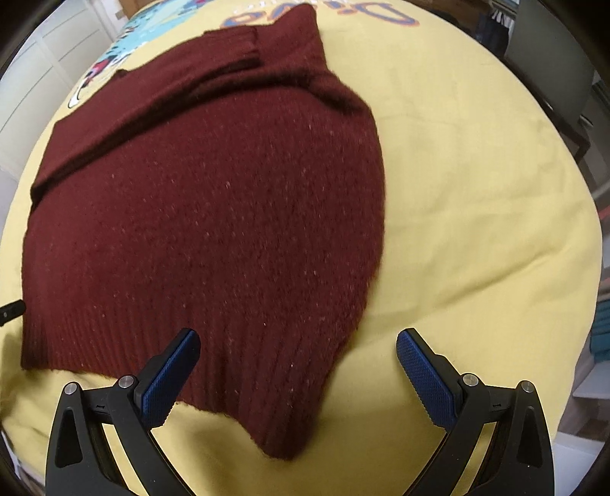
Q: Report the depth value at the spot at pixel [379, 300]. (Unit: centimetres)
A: ~12.6cm
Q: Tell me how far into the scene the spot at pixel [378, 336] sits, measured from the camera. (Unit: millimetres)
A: ~121mm
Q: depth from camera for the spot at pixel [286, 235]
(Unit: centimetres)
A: ~12.9cm
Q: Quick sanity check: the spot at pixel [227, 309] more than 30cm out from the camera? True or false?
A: false
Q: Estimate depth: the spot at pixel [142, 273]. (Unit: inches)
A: ~5.2in
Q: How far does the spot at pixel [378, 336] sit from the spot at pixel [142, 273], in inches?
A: ~6.0in
